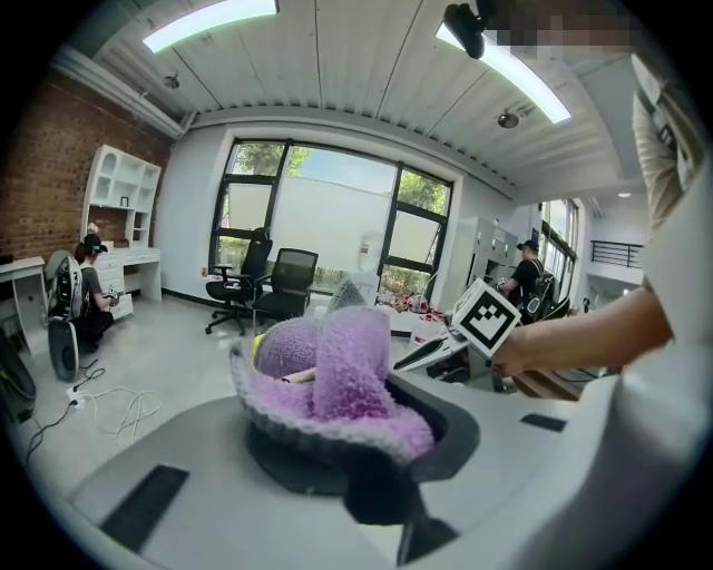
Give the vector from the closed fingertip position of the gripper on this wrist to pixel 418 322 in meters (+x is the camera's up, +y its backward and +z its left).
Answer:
(-0.374, -1.806, -0.704)

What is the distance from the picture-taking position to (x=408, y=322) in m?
2.32

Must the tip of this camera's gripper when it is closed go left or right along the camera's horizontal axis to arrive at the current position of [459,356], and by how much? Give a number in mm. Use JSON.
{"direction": "right", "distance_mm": 131}

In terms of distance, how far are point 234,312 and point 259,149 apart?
8.026ft

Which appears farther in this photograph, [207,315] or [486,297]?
[207,315]

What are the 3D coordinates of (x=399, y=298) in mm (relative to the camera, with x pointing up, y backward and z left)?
(-193, -2567, -635)

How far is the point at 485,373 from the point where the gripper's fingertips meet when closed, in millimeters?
183

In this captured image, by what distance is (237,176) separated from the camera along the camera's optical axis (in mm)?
1934

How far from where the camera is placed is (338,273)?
97.14 inches

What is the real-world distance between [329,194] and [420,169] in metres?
1.49

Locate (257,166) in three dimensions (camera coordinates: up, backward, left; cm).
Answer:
(183.4, -200.6, 153.1)

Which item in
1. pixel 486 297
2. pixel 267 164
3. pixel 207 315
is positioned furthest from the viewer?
pixel 267 164

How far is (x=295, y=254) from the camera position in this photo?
1.89 m

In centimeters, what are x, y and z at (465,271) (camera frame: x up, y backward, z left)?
(19.9, -193.8, -136.4)

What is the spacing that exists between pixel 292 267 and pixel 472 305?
74.81 inches

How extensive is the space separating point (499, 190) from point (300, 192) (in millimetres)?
3278

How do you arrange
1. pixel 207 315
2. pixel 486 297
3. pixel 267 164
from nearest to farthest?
1. pixel 486 297
2. pixel 207 315
3. pixel 267 164

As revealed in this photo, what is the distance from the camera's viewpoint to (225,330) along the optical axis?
1.55 meters

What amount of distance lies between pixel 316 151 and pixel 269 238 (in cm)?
155.1

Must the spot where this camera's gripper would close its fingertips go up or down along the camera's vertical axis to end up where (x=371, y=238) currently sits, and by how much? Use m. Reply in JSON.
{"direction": "up", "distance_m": 0.595}

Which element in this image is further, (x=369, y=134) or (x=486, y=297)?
(x=369, y=134)

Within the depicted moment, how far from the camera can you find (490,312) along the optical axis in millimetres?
169

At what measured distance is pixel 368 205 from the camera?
2.33m

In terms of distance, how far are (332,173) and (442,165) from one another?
163.2cm

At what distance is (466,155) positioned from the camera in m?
1.91

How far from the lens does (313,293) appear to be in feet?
7.82
